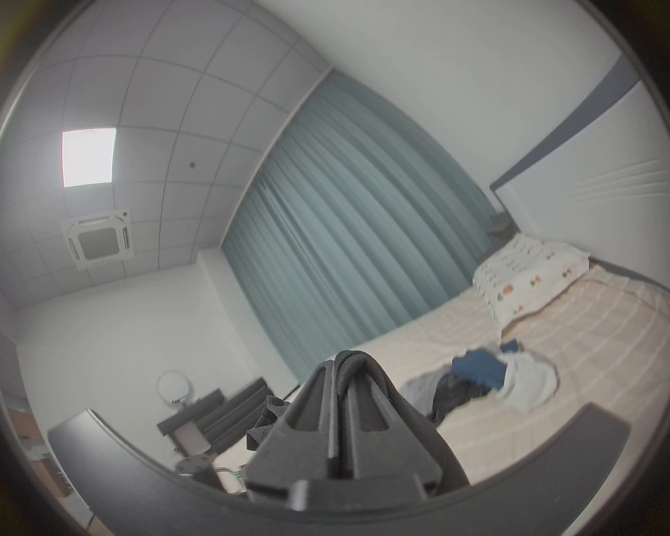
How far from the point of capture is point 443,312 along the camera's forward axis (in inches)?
40.69

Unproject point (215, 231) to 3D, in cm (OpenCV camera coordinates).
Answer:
(-203.5, -62.7, 273.0)

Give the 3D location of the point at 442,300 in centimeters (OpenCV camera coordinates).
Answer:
(94.2, 28.2, 142.4)

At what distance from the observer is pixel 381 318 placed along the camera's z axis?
1.755 meters

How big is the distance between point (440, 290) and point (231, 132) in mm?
2661

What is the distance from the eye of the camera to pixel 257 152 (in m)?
1.994

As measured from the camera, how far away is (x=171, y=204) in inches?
68.24

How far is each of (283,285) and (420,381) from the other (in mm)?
2143

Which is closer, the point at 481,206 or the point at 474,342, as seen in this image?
the point at 474,342

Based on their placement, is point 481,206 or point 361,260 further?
point 361,260

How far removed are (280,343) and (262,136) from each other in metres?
2.970

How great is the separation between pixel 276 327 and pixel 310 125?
2781 millimetres

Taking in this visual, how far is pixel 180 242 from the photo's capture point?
2.341m

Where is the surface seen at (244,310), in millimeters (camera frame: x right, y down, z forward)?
(-1524, 707, 2828)

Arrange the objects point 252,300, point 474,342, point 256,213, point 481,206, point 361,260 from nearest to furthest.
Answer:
point 474,342 → point 481,206 → point 361,260 → point 256,213 → point 252,300

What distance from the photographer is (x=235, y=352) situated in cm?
262.6

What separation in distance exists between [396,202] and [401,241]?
1.111ft

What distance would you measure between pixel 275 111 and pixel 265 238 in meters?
1.624

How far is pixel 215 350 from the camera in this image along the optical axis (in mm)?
2449

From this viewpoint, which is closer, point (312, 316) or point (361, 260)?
point (361, 260)

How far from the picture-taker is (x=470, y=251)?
124.8 centimetres

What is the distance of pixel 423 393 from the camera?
0.417m

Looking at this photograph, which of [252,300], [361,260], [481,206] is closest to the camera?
[481,206]
